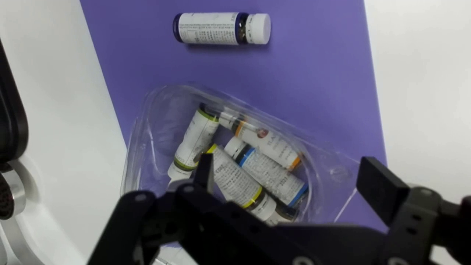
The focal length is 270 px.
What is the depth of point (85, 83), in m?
0.312
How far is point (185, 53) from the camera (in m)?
0.252
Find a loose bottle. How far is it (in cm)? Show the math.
Location: (221, 28)
Opposite edges: (173, 28), (271, 28)
Size in pixels = 271 − 173 = 98 px
Physical size ≈ 8.0 cm
Distance = focal length × physical size / size in pixels = 270 × 8.0 / 98 = 22.0 cm
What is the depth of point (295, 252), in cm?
7.3
